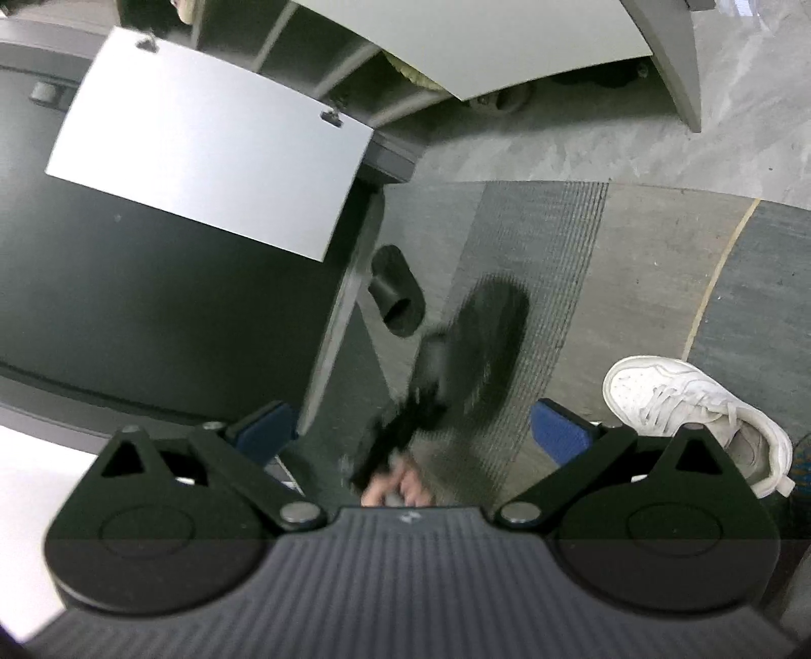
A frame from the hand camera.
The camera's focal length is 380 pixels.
If the white sneaker and the slide swapped places, would the white sneaker end up closer to the camera than it is now?
no
If a portrait-mode effect kept the foreground crisp and blurred the background, which of the white sneaker or the slide would end up sharper?
the white sneaker
Quick one: tapping the slide to move it farther from the white sneaker. left or right side, as seen in the image?
right
Which side should I shove the white sneaker from, right or left, so it slides out of the frame across the closer side edge?
left
